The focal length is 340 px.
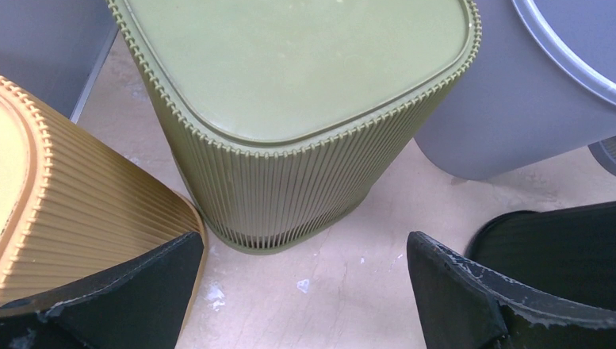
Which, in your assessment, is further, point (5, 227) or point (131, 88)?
point (131, 88)

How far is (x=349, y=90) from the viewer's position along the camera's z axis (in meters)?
0.18

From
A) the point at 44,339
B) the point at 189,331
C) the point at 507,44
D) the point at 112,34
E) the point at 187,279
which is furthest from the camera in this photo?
the point at 112,34

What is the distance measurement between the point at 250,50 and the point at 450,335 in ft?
0.52

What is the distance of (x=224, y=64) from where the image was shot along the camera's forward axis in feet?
0.58

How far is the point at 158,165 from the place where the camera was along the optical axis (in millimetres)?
459

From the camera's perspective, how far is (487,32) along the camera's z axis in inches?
12.01

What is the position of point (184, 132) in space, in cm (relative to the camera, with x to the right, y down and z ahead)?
(-6.2, -2.1, 17.5)

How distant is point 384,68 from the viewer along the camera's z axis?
7.41 inches

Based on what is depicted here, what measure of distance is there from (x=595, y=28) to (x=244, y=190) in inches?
16.90

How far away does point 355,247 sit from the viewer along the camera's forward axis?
46.0cm

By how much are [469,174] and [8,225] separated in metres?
0.51

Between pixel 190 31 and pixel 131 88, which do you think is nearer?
pixel 190 31

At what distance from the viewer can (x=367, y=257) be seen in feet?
1.50

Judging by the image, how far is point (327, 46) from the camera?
188 mm

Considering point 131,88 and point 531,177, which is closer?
point 131,88

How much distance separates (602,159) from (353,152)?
579 mm

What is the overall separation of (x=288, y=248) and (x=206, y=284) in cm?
11.0

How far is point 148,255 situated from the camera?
0.361 feet

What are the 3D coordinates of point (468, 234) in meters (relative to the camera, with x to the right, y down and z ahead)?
(0.236, 0.088, 0.487)

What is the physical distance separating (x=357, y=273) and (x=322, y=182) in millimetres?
255

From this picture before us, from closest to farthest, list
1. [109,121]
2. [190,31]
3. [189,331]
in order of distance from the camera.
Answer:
[190,31] → [189,331] → [109,121]

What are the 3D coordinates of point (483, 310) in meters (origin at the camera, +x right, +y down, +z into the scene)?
(0.042, 0.033, 0.079)
